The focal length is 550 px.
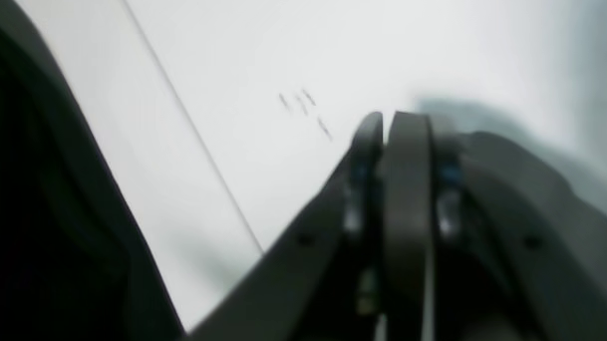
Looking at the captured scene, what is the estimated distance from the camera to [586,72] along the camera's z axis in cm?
11.7

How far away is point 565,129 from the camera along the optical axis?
0.122 m

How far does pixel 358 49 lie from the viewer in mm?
149

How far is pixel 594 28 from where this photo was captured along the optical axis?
11.5 centimetres

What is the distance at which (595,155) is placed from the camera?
11.8 centimetres

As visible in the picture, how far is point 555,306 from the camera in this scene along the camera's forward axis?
0.065 metres

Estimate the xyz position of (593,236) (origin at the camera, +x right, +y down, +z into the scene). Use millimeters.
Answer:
(70, 16, 121)

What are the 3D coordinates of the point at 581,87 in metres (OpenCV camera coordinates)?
(0.064, -0.020, 0.118)

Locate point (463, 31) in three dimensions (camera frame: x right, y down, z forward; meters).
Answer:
(0.040, -0.034, 0.132)

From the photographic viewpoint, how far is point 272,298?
74 mm

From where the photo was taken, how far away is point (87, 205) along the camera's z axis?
0.222m

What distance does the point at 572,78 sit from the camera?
11.9 centimetres
